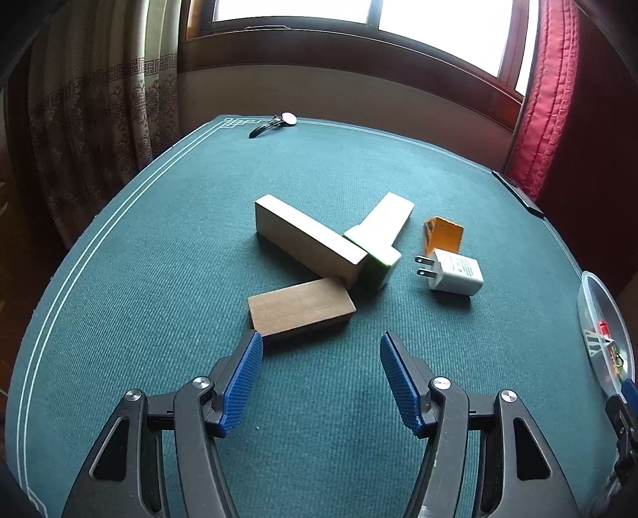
| closer: the spot at pixel 300,164 or the spot at pixel 229,94 | the spot at pixel 300,164 |
| closer: the spot at pixel 408,173 or the spot at pixel 353,181 | the spot at pixel 353,181 |
| closer: the spot at pixel 420,217 or the spot at pixel 365,318 | the spot at pixel 365,318 |
| the spot at pixel 416,91 distance to camera | 49.9 centimeters |
